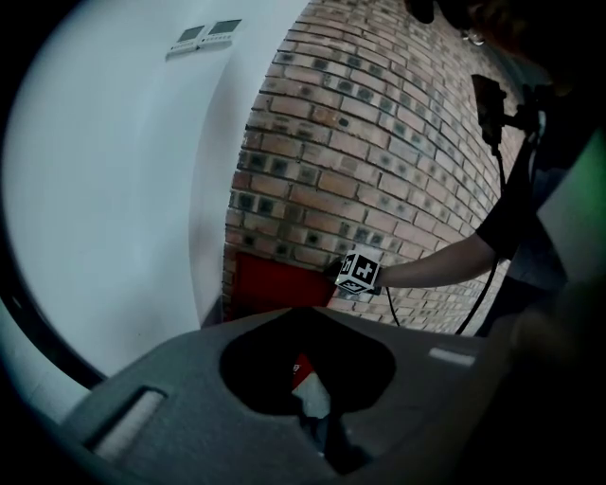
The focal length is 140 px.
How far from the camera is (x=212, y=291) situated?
44.1 cm

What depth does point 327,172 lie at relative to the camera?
0.39 m

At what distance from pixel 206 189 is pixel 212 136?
0.390 ft

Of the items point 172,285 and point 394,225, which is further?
point 394,225

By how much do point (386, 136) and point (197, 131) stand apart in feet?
1.60

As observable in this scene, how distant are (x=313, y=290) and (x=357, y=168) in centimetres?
44.5

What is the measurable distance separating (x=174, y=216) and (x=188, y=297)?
247 mm

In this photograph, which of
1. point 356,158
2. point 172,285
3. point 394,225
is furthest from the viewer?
point 394,225

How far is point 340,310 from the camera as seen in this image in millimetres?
570

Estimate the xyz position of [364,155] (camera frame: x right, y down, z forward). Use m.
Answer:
(0.180, -0.248, 0.366)

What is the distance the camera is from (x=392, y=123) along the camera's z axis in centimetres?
32.5

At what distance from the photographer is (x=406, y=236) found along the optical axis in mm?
454

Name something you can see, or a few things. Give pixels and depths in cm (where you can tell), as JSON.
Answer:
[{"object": "white wall", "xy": [114, 189]}, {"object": "brick wall", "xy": [379, 142], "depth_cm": 35.0}]

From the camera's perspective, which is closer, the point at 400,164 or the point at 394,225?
the point at 400,164

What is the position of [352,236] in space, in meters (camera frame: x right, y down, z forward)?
(0.162, -0.012, 0.452)

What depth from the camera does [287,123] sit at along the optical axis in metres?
0.34

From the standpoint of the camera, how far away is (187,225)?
0.25 meters

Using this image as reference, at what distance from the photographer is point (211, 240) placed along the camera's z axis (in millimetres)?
368
